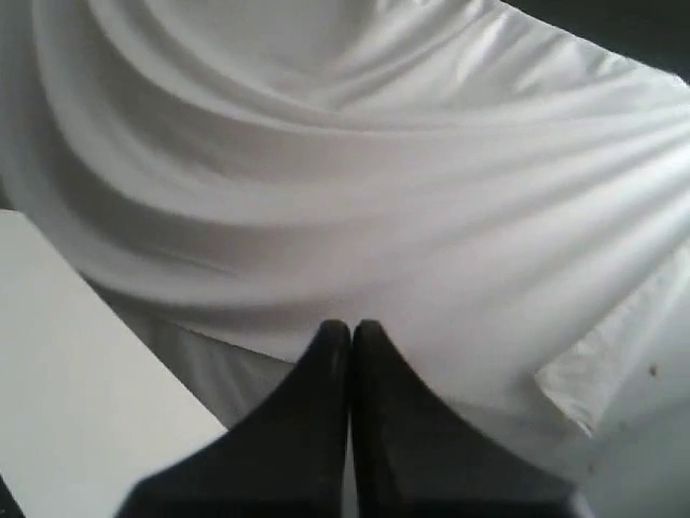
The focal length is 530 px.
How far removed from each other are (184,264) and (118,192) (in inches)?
9.66

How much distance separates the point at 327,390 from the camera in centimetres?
8.4

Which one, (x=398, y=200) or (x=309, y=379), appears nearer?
(x=309, y=379)

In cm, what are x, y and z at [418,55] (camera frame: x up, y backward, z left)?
(39.4, -115.9, -16.1)

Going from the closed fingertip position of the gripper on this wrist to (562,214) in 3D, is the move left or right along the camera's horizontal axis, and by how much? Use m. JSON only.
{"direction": "right", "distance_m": 0.436}

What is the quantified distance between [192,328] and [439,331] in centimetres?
71.8

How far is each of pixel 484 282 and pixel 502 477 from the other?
1.112m

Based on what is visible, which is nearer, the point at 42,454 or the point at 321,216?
the point at 42,454

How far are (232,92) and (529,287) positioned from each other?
81.1 cm

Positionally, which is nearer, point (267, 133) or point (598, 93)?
point (598, 93)

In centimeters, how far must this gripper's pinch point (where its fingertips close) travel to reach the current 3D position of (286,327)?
126.6

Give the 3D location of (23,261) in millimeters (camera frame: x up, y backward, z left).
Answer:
(-44, -958, 574)

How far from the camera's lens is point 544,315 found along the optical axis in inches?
42.96

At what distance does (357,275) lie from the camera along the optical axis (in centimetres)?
124.1

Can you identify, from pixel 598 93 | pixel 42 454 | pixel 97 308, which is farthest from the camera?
pixel 598 93

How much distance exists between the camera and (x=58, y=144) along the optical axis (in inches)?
52.40

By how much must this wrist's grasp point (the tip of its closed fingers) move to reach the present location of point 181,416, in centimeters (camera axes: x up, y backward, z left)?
(-23.9, -69.5, 25.0)

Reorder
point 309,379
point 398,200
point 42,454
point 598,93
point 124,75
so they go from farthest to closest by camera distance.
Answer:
1. point 124,75
2. point 398,200
3. point 598,93
4. point 42,454
5. point 309,379

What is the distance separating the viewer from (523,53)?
3.608 feet

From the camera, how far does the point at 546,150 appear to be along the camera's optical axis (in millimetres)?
1084

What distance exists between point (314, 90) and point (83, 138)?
59.4 centimetres

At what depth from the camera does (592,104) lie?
3.474 ft

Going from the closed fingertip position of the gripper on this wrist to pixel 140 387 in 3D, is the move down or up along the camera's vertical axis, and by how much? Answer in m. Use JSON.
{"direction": "down", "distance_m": 0.198}

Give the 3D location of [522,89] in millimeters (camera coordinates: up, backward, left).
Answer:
(301, -1091, -363)

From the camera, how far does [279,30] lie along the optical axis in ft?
4.185

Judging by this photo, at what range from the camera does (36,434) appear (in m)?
0.648

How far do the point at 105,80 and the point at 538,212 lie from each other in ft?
3.483
